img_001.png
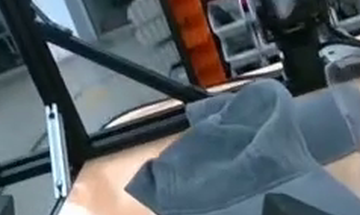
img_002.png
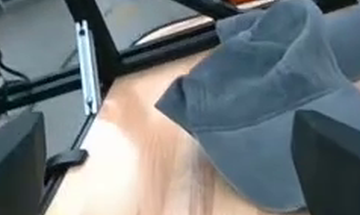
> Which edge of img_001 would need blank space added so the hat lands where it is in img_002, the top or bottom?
Bottom
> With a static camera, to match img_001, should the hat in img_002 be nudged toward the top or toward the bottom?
Toward the bottom
